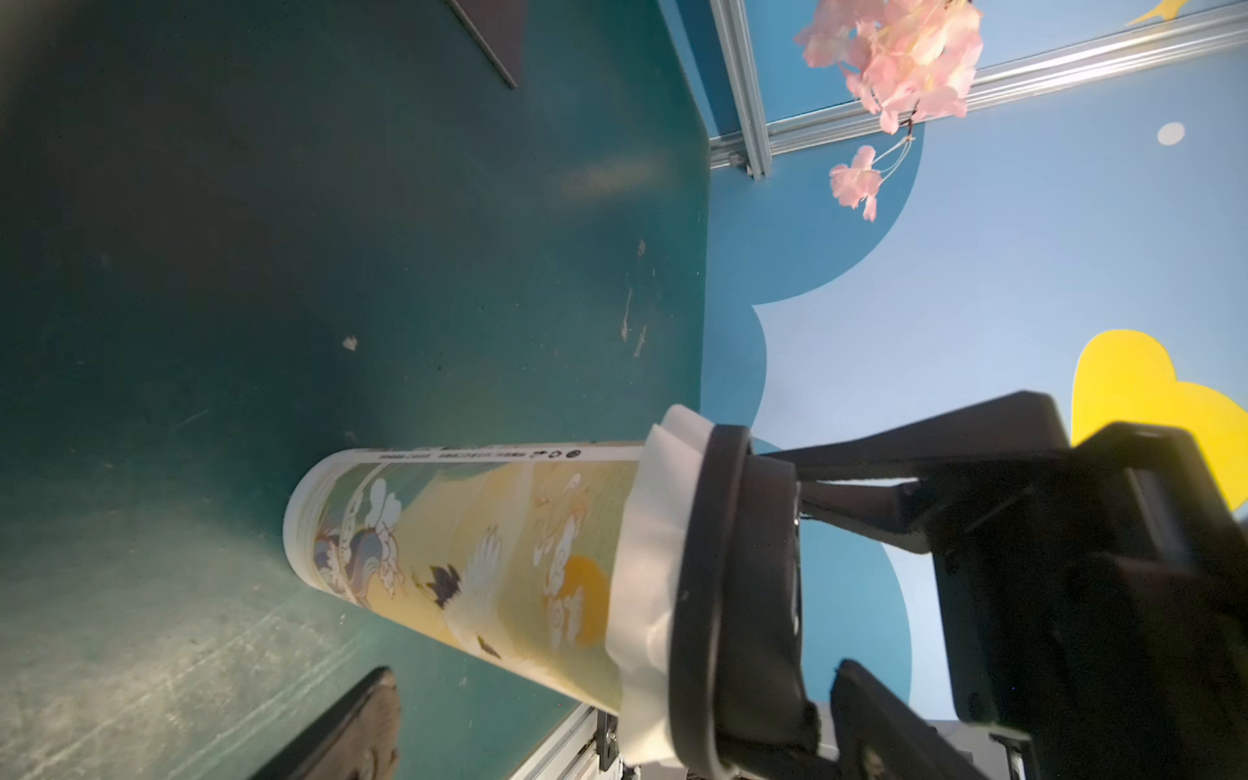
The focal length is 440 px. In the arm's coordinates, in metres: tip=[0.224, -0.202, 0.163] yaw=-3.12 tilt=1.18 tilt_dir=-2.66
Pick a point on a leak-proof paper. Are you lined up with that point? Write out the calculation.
Leak-proof paper: at (651, 541)
Going straight down, the gripper lands at: (530, 628)
Error right in the picture ≈ 0.003 m
Error up in the picture ≈ 0.023 m
Picture right, in the arm's axes = (cos(yaw), sin(yaw)) = (cos(-3.12), sin(-3.12)) = (-1.000, -0.022)
Picture up, in the arm's axes = (-sin(yaw), cos(yaw)) = (0.022, -1.000)
Move = error right · picture right + error up · picture up = 0.003 · (-1.000, -0.022) + 0.023 · (0.022, -1.000) = (-0.002, -0.023) m
New position = tip + move = (0.224, -0.202) + (-0.002, -0.023) = (0.222, -0.225) m
Distance to move = √((-0.002)² + (-0.023)²) = 0.023 m
Lined up (within 0.02 m)? 0.023 ≥ 0.02, so no
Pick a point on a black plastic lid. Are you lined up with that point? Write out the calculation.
Black plastic lid: at (716, 593)
Going straight down, the gripper lands at: (530, 628)
Error right in the picture ≈ 0.002 m
Error up in the picture ≈ 0.016 m
Picture right, in the arm's axes = (cos(yaw), sin(yaw)) = (cos(-3.12), sin(-3.12)) = (-1.000, -0.022)
Picture up, in the arm's axes = (-sin(yaw), cos(yaw)) = (0.022, -1.000)
Move = error right · picture right + error up · picture up = 0.002 · (-1.000, -0.022) + 0.016 · (0.022, -1.000) = (-0.002, -0.016) m
New position = tip + move = (0.224, -0.202) + (-0.002, -0.016) = (0.222, -0.218) m
Distance to move = √((-0.002)² + (-0.016)²) = 0.016 m
Lined up (within 0.02 m)? 0.016 < 0.02, so yes
